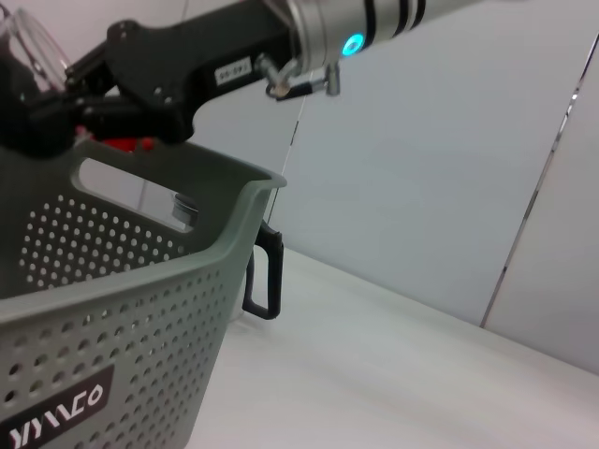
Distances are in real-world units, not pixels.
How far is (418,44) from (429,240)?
0.974 feet

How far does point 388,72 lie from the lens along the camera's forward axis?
875 mm

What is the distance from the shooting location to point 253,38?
13.63 inches

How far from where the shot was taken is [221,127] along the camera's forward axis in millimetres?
951

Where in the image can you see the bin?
(113, 310)

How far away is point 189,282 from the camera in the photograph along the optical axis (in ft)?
0.921

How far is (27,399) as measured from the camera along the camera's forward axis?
0.659 ft

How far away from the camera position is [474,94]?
841 millimetres

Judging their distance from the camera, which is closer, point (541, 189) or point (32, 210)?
point (32, 210)

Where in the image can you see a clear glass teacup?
(27, 42)

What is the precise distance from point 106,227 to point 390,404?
11.97 inches

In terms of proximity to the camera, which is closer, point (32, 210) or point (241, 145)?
point (32, 210)

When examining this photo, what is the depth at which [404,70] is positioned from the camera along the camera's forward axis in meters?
0.867

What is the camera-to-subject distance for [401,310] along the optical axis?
82.3 cm

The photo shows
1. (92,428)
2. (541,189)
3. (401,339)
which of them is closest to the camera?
(92,428)

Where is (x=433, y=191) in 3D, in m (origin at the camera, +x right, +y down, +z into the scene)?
(0.215, -0.056, 0.876)

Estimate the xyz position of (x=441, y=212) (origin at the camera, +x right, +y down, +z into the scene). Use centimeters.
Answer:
(22.6, -2.3, 87.6)

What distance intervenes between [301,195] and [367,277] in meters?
0.173

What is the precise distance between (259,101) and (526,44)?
0.404 metres
